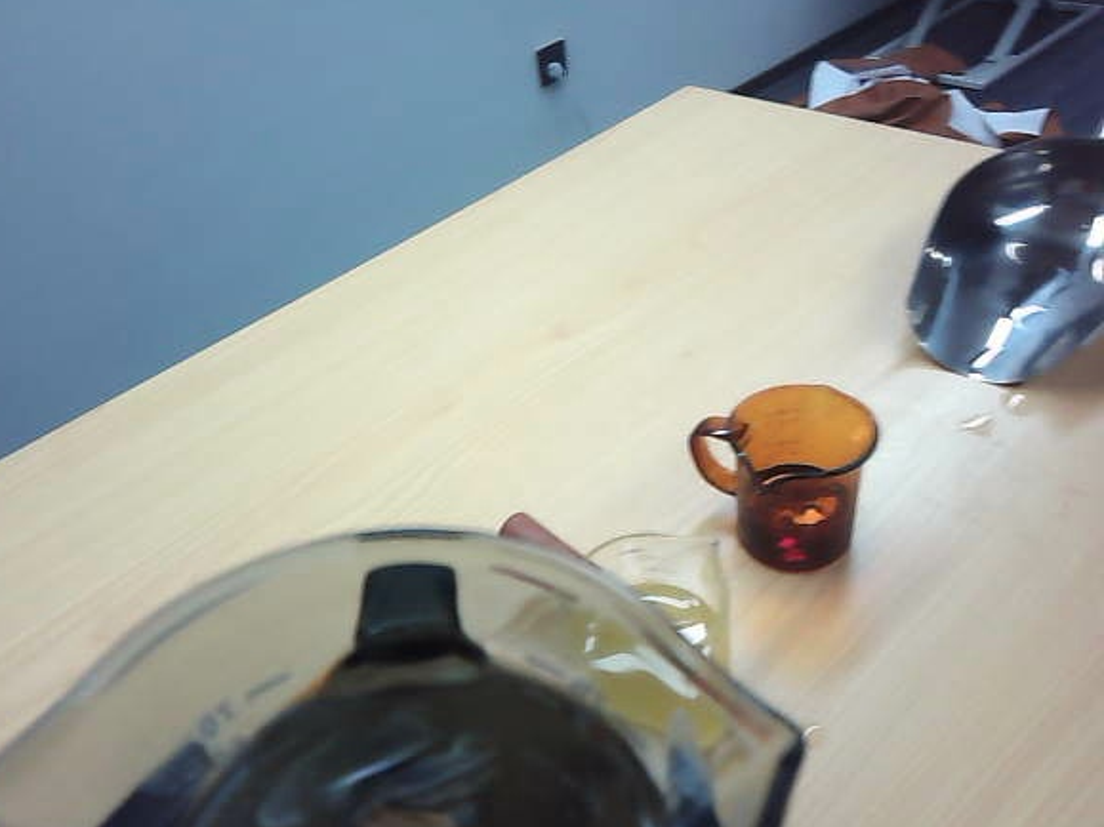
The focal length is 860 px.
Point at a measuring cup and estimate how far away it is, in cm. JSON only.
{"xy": [801, 441], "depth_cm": 35.9}
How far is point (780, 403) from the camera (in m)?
0.370
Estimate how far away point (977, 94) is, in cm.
238.6
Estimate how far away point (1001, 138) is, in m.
2.140
